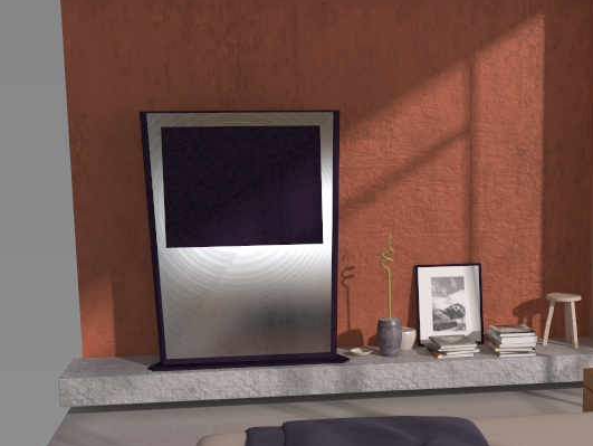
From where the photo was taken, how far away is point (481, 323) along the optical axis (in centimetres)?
669

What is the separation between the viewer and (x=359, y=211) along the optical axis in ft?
21.9

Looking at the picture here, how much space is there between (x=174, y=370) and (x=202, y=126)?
1.51 m

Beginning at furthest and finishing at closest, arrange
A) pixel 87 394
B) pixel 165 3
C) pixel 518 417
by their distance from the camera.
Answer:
pixel 165 3 > pixel 87 394 > pixel 518 417

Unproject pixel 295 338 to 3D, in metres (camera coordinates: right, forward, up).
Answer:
(-0.01, 6.23, -0.72)

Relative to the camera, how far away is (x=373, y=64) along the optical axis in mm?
6602

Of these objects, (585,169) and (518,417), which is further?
(585,169)

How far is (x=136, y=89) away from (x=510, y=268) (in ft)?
9.05

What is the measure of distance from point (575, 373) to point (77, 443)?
311 cm

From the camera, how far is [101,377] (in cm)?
608

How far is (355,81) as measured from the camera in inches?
260

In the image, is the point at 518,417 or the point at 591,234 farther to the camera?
the point at 591,234

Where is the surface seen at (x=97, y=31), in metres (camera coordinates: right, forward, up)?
(-1.24, 6.48, 1.19)

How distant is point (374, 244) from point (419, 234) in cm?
31

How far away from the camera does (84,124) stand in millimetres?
6524

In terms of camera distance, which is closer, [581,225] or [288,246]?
[288,246]

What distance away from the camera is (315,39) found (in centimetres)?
656

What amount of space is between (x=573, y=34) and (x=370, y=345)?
252 centimetres

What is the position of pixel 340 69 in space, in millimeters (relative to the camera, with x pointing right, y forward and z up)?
(290, 6590, 999)

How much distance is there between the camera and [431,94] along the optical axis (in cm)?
664

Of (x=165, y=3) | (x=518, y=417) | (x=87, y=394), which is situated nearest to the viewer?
(x=518, y=417)

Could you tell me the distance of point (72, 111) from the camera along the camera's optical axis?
652 centimetres

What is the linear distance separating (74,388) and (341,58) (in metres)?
2.69
